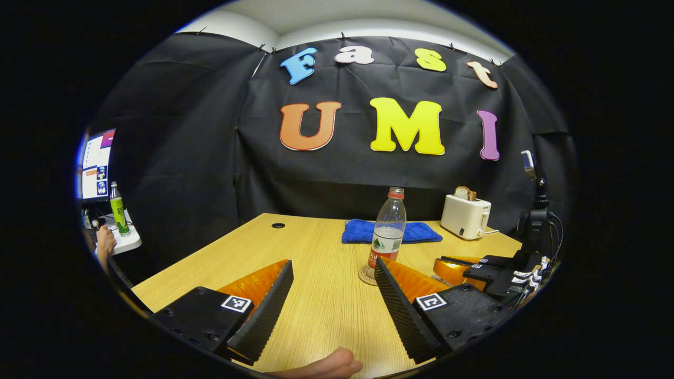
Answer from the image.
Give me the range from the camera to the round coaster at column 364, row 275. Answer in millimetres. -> About 303 millimetres from the camera.
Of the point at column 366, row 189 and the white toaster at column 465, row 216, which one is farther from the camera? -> I'd go with the point at column 366, row 189.
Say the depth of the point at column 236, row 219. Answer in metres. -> Somewhere near 0.737 metres.
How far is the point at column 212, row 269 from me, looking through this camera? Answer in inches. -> About 9.9 inches.
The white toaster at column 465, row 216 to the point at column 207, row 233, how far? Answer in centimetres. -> The distance is about 108.0 centimetres.
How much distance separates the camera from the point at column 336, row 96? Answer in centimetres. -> Roughly 69.7 centimetres.
